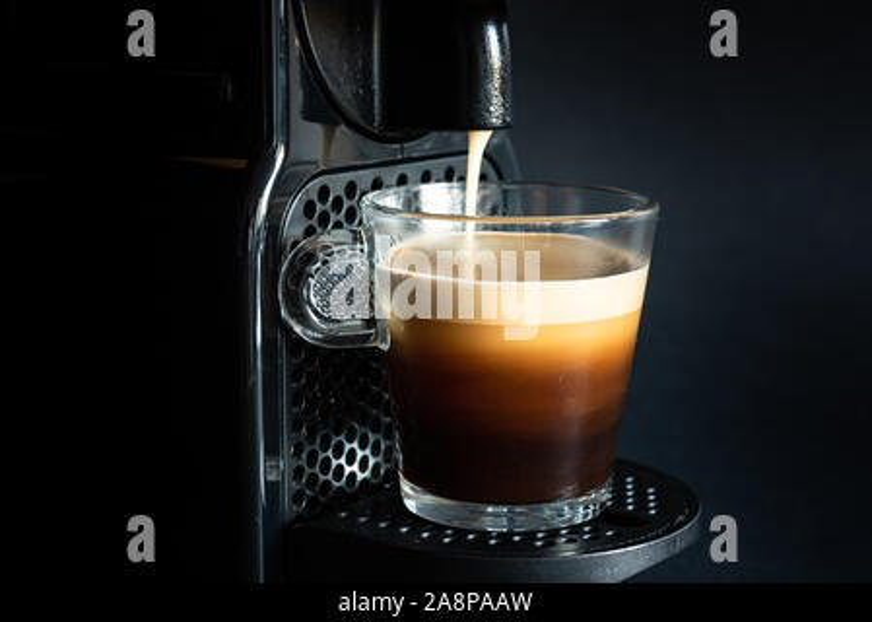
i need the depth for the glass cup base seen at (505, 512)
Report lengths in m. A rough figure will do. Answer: That's 0.46 metres.
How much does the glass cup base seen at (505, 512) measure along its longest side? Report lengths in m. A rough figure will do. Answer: It comes to about 0.05 metres.
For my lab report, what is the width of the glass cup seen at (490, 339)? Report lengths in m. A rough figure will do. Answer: 0.07 metres
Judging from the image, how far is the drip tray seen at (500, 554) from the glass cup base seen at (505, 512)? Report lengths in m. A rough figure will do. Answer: approx 0.02 metres
